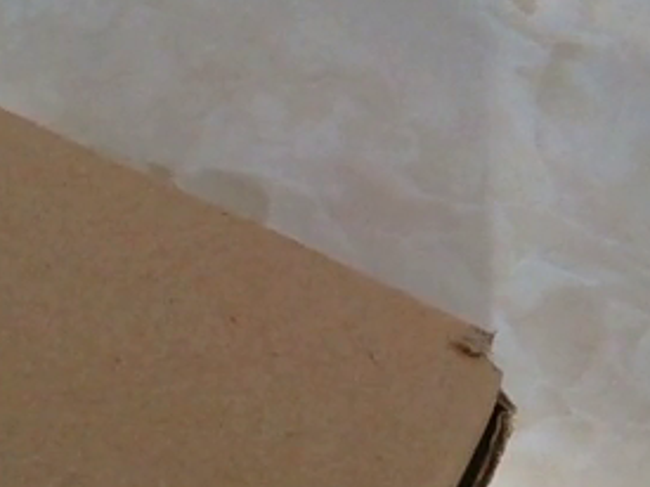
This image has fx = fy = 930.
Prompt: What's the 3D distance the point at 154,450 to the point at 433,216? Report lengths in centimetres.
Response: 18.5 centimetres or so.

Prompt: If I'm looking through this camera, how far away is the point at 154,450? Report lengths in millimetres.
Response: The camera is 79 millimetres from the point at 154,450.

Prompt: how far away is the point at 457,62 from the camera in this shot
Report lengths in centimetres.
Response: 26.8 centimetres or so.

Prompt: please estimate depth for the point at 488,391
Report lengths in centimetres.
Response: I'd estimate 9.0 centimetres.

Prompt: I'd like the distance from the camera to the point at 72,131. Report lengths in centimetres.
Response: Roughly 28.1 centimetres.

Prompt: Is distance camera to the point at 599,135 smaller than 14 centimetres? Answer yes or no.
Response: no

